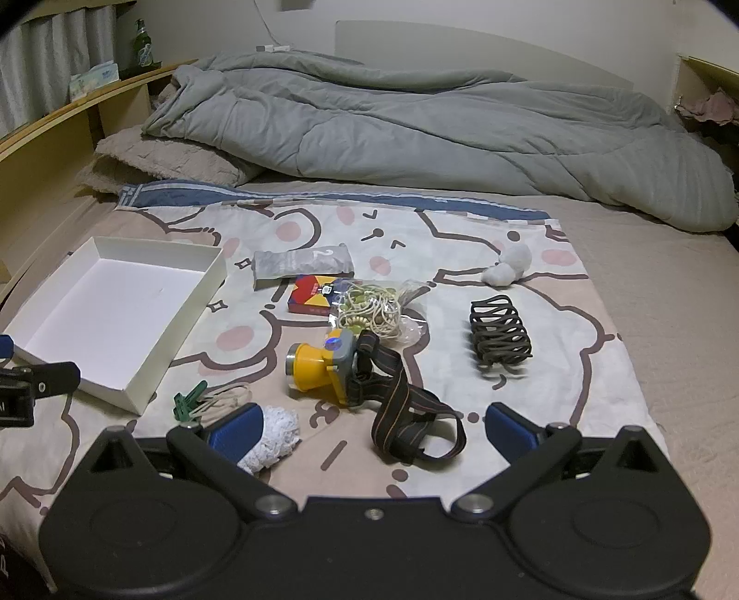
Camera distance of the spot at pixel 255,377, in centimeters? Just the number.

36.1

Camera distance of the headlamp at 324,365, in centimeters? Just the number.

33.2

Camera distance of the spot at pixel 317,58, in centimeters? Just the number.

79.4

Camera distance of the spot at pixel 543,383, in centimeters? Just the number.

35.9

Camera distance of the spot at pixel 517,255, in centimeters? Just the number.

46.6

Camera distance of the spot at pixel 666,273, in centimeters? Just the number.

54.5

